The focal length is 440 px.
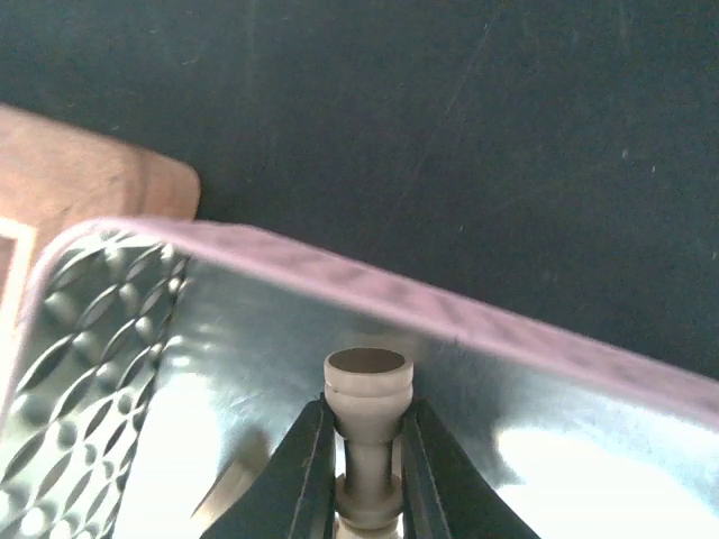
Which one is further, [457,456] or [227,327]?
[227,327]

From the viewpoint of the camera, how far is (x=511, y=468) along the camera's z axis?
100 mm

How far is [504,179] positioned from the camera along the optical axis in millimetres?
99

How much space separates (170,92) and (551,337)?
0.107 meters

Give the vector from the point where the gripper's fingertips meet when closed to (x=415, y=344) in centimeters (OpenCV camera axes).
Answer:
(1.1, -1.6, 0.6)

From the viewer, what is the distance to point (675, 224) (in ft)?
0.311

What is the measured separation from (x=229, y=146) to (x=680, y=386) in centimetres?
11.3

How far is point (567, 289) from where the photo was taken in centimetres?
9.8

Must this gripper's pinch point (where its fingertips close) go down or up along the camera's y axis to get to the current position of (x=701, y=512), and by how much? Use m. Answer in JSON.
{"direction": "down", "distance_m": 0.020}

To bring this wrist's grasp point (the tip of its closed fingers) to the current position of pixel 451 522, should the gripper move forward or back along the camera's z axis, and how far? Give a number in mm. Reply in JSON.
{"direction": "back", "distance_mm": 44}

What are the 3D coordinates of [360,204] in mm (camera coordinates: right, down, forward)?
(1, -16, 104)

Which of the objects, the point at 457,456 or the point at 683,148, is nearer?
the point at 457,456

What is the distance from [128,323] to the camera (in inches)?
3.57

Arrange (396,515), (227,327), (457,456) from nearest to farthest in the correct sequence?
(457,456), (396,515), (227,327)

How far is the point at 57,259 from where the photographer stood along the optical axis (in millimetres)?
63

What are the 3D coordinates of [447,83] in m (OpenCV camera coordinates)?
(0.021, -0.043, 0.100)

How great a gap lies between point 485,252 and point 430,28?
0.053 meters

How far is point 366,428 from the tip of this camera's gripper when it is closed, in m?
0.013

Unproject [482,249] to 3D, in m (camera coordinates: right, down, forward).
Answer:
(0.029, -0.005, 0.101)

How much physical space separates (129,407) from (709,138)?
143mm

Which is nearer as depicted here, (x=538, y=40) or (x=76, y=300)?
(x=76, y=300)

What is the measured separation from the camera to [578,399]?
3.84 inches

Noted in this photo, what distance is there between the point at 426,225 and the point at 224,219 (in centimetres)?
4.9

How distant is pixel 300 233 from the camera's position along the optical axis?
0.106 m

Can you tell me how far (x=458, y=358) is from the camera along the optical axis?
10.1 centimetres

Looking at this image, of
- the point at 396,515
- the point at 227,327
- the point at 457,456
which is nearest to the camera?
the point at 457,456
